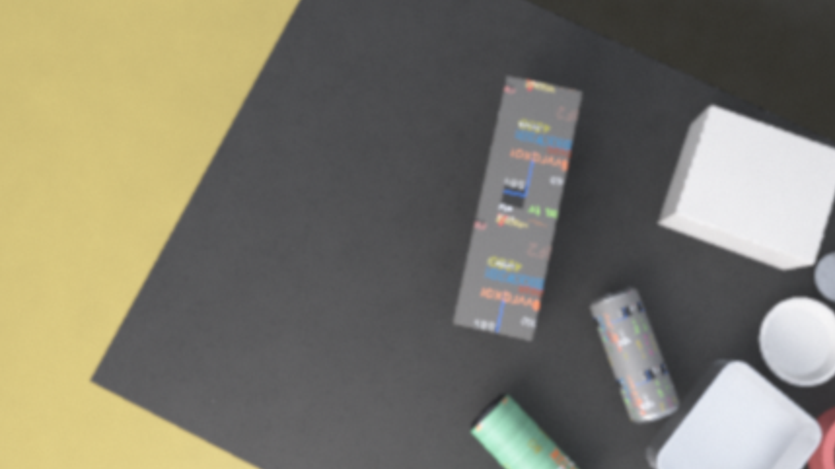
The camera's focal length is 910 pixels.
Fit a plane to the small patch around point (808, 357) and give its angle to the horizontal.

around 0°

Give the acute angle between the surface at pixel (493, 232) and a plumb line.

around 90°

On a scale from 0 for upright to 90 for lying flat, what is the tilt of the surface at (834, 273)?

around 90°

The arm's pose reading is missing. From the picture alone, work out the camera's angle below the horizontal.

around 83°

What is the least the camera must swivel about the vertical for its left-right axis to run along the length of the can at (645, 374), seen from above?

around 71°

